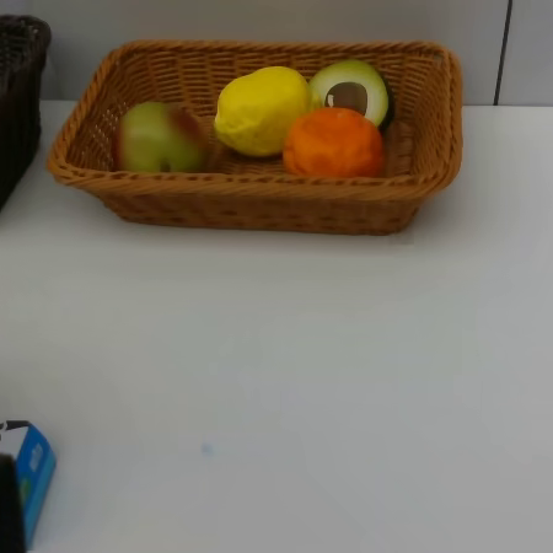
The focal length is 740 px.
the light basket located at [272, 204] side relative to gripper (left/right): left
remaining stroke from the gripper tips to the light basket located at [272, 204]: 16.2 inches
